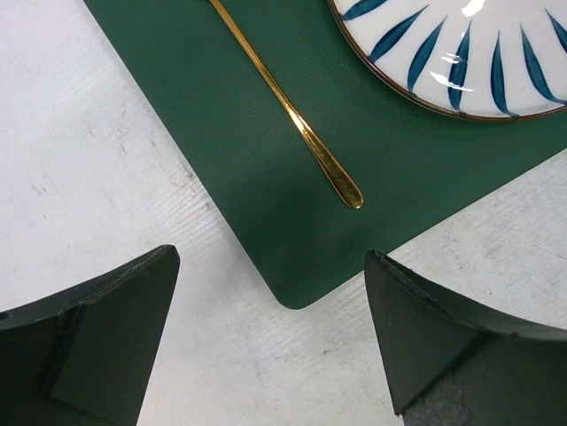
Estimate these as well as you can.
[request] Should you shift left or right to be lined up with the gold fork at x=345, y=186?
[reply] Right.
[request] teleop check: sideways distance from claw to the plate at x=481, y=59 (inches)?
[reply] 4.6 in right.
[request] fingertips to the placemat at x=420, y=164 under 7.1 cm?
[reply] No.
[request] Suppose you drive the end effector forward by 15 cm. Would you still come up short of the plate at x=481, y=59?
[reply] No.
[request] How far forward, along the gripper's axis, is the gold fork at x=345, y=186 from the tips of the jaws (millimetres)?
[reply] Approx. 69 mm.
